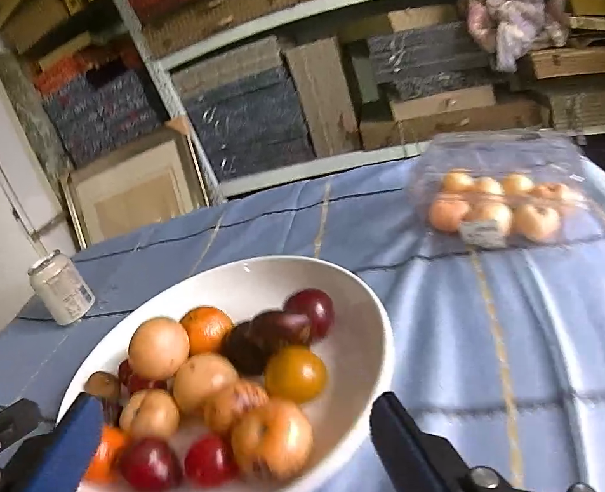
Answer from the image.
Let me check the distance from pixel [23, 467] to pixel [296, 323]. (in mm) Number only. 197
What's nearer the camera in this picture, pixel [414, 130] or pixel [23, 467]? pixel [23, 467]
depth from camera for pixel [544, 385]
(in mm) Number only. 194
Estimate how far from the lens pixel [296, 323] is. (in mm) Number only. 250
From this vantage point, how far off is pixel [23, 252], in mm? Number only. 1249
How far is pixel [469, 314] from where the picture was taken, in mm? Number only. 266
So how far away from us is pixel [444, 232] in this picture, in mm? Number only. 363
